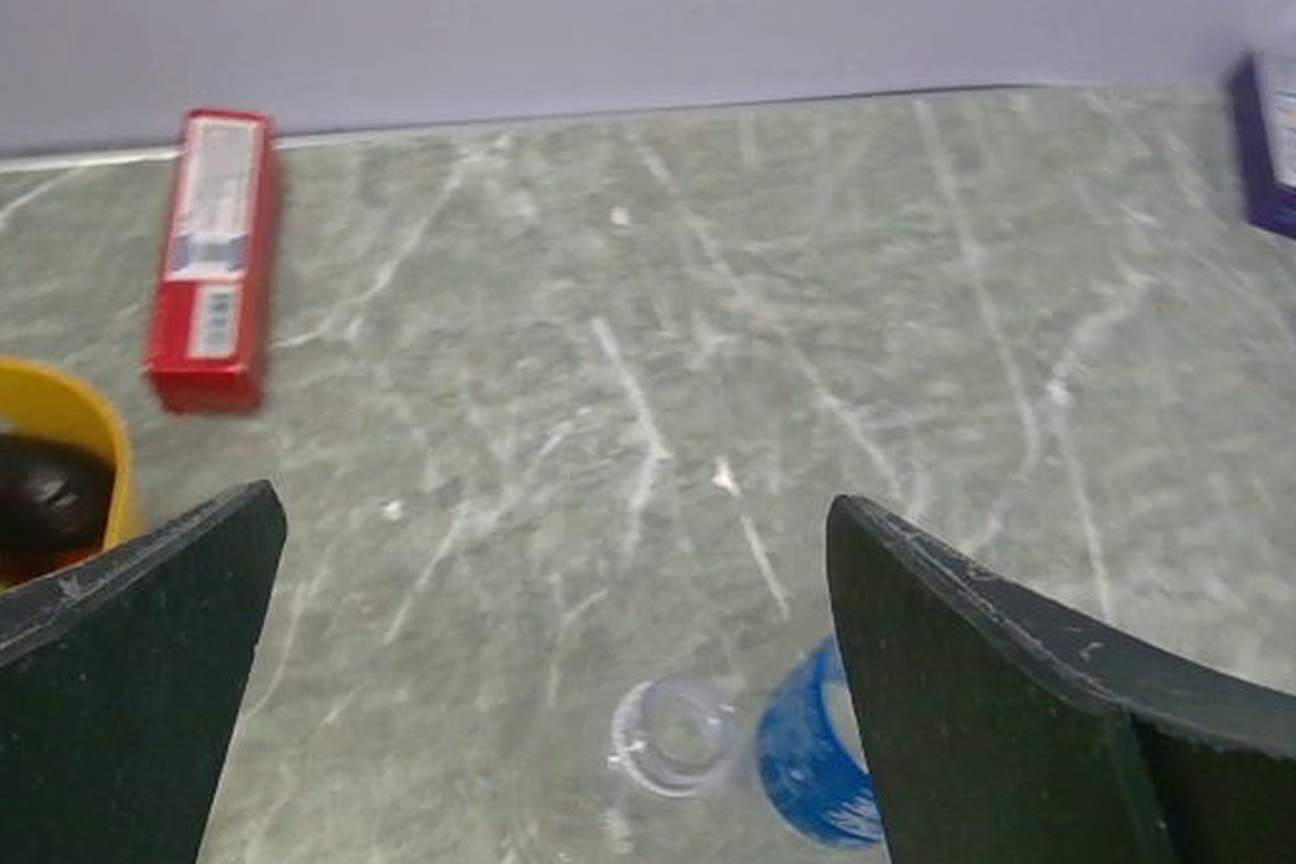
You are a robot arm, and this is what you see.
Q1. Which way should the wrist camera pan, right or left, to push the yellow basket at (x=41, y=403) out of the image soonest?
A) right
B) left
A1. A

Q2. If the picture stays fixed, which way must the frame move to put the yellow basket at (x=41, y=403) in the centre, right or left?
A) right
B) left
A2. B

